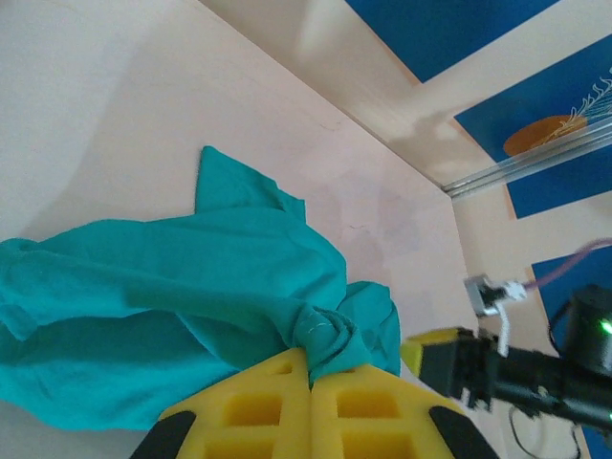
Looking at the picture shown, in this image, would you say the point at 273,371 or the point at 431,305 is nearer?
the point at 273,371

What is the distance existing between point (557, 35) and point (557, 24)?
0.94 inches

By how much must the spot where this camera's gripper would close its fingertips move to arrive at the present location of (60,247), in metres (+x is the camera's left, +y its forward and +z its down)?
(0.172, 0.165, -0.022)

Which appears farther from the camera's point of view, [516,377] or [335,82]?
[335,82]

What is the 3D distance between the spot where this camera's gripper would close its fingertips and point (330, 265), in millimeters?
351

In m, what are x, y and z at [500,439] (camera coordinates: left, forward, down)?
(-0.375, 0.720, 0.407)

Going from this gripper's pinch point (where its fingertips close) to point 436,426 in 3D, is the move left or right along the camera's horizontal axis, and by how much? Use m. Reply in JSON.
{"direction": "right", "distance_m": 0.019}

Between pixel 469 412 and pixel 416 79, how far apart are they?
58.5cm

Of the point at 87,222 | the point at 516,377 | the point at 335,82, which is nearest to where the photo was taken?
the point at 87,222

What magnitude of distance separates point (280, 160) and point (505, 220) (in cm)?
65.0

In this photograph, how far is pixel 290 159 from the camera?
511 millimetres

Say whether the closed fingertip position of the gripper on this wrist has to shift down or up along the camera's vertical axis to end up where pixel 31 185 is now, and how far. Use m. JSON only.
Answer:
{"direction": "up", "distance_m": 0.066}

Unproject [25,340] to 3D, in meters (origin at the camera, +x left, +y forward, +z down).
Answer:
(0.158, 0.209, 0.063)

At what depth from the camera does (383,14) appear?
522 mm

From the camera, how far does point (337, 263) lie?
45.3 centimetres

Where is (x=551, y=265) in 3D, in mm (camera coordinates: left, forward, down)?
(-527, 803, 78)

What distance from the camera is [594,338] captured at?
1.053 feet

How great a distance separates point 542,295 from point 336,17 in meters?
0.695

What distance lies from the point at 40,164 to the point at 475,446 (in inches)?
12.86

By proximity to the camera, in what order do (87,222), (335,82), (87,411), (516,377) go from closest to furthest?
(87,411), (87,222), (516,377), (335,82)

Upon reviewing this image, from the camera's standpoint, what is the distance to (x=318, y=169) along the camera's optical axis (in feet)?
1.819

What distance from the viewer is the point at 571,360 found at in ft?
1.118

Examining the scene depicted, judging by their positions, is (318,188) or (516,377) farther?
(318,188)

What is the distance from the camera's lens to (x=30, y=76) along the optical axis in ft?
0.963

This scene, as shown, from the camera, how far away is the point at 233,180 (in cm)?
41.7

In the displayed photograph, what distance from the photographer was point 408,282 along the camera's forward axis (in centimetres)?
64.7

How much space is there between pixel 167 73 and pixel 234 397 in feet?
1.331
